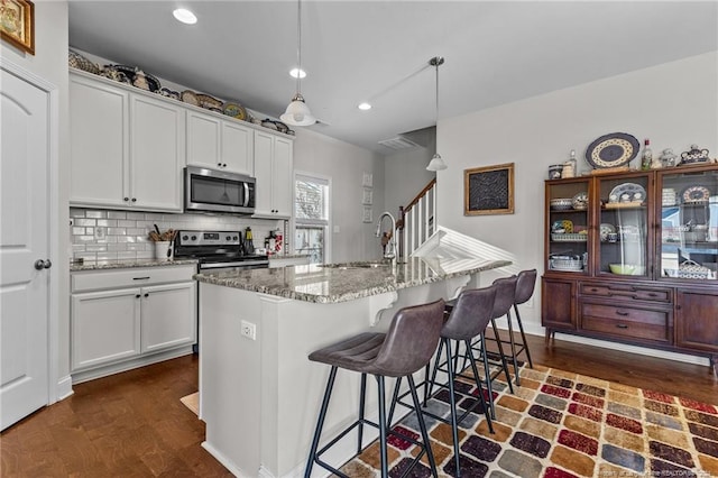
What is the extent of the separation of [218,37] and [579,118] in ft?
11.8

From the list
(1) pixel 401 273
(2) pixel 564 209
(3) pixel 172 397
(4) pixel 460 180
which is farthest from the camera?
(4) pixel 460 180

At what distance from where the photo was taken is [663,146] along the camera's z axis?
3127 millimetres

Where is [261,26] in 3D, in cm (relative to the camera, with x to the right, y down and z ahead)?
(-74, -162, 254)

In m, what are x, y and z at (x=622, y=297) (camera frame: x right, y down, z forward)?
(2.46, 0.55, 3.13)

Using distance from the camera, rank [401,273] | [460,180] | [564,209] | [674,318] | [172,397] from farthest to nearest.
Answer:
[460,180] → [564,209] → [674,318] → [172,397] → [401,273]

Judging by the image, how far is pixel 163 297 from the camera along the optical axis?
290cm

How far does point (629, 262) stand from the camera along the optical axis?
3201 mm

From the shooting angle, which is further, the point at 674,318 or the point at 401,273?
the point at 674,318

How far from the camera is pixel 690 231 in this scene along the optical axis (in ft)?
9.60

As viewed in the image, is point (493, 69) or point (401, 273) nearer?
point (401, 273)

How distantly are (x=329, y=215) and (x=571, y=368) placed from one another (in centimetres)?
374

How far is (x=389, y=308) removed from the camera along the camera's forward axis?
6.65 feet

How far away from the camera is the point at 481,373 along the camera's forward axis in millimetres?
2748

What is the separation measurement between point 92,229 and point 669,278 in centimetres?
511

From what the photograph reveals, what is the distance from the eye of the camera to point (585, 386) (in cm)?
249

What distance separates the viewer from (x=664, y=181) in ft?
9.75

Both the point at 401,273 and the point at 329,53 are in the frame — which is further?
the point at 329,53

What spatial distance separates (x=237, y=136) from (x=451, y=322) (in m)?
3.17

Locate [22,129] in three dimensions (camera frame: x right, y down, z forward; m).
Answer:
(-2.05, -0.67, 2.04)

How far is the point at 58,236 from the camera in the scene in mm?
2254

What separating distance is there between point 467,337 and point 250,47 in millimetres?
2819

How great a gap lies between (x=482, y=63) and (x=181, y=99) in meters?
2.93
